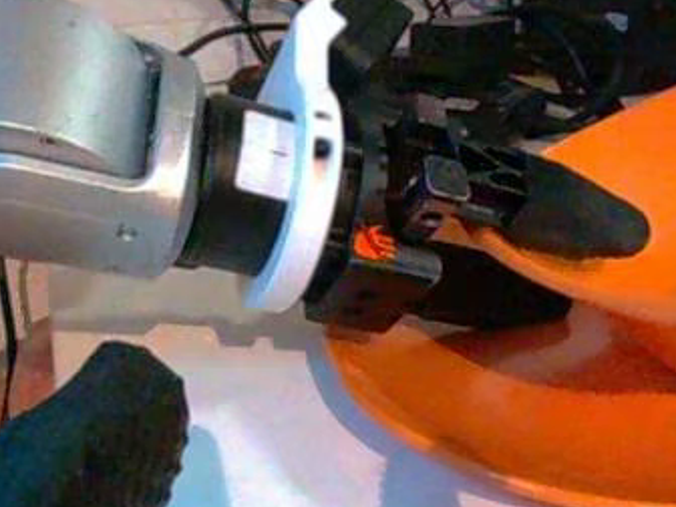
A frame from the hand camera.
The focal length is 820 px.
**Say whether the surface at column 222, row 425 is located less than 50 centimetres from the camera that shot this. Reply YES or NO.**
YES

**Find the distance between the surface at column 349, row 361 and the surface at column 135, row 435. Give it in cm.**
roughly 16.7 centimetres

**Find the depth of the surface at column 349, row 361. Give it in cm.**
25.0 centimetres or so.

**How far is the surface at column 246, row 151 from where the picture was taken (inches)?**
Around 8.5 inches.

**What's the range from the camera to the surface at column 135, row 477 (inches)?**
I'd say 3.3 inches.

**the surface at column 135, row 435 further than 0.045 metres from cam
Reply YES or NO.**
YES

